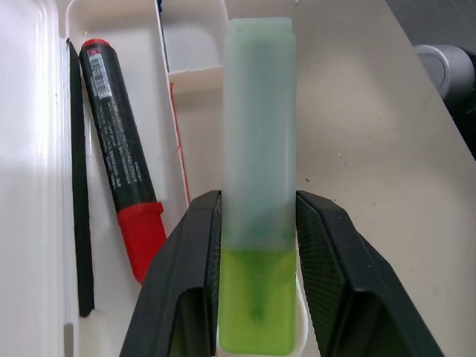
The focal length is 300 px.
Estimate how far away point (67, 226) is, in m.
0.115
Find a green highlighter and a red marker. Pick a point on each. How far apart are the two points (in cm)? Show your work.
Green highlighter: pixel (259, 187), depth: about 9.8 cm
Red marker: pixel (120, 149), depth: about 12.8 cm
Gap across the image: about 6.1 cm
Depth gap = 12.8 - 9.8 = 3.0 cm
Distance = sqrt(gap across the image^2 + depth gap^2) = sqrt(6.1^2 + 3.0^2) = 6.8 cm
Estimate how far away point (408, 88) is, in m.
0.164
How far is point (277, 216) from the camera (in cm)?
9.7
